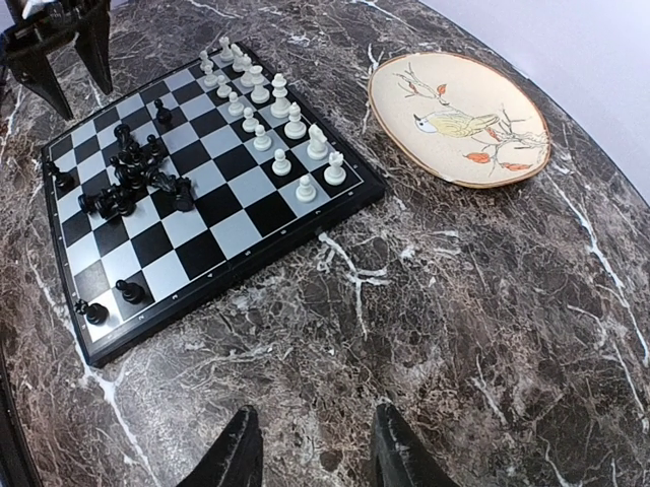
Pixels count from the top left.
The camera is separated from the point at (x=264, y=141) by 298 millimetres.
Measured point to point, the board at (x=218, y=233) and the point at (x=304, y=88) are 200 millimetres apart.
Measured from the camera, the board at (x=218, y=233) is 266 millimetres away.
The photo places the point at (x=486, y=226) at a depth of 286 millimetres.
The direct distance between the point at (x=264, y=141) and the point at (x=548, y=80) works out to 411 millimetres.
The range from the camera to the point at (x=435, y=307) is 256 millimetres.
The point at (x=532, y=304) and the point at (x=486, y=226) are 81 millimetres apart.
